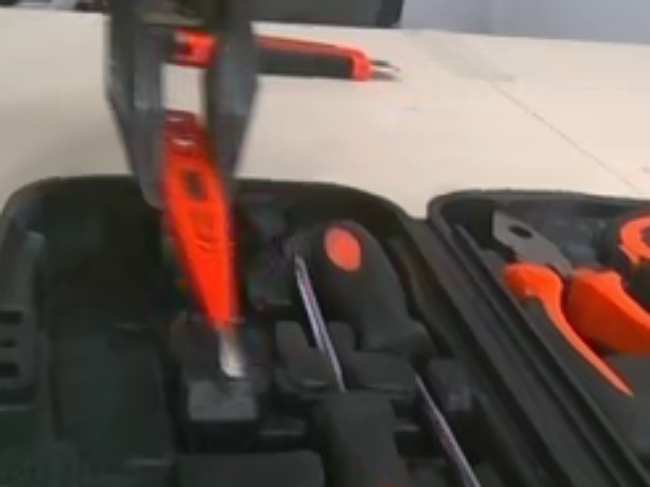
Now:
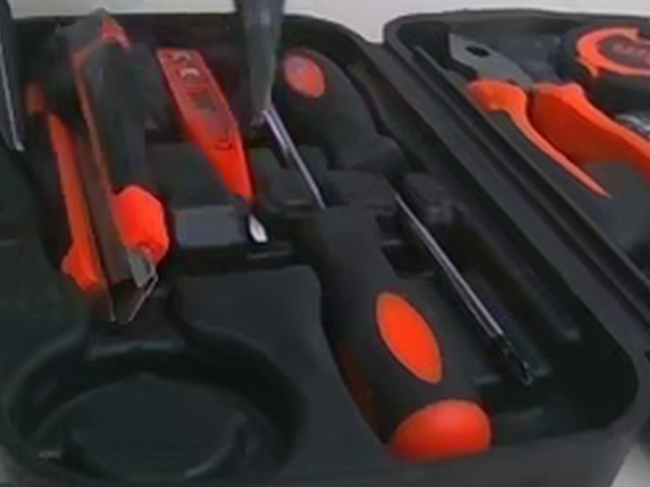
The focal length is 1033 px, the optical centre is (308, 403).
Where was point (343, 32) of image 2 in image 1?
[387, 206]
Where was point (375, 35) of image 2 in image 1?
[418, 210]
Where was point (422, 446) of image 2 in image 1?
out of view
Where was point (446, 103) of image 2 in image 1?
[478, 286]
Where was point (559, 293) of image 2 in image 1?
out of view
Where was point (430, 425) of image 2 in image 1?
out of view
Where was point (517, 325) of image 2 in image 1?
out of view
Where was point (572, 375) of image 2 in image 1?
out of view
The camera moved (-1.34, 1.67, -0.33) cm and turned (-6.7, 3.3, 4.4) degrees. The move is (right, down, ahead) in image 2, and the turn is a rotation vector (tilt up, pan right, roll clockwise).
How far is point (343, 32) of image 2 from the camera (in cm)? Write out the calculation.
Same point in image 1: (387, 206)
Lens distortion: small
With the camera's turn undone = (387, 206) rotated by (6.7, -3.3, -4.4) degrees = (308, 75)
Disparity in y = 75 - 32 = 43 px
Pixels from centre = 75 - 403 = -328 px
Depth = (focal length * move down - pixels from centre * move ahead) / disparity = (1033 * 1.67 - (-328) * (-0.33)) / 43 = (1725.11 - 108.24) / 43 = 1616.87 / 43 = 37.6 cm
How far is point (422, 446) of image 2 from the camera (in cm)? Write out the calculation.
Same point in image 1: out of view, so can't triangulate
Estimated depth ~ 21.3 cm
